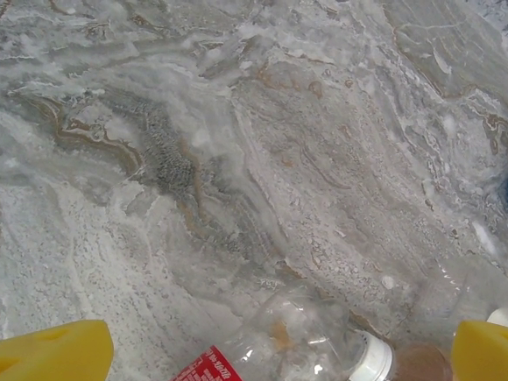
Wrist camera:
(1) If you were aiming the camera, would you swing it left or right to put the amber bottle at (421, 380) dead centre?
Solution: right
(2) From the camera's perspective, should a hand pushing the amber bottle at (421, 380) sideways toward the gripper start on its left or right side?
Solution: right
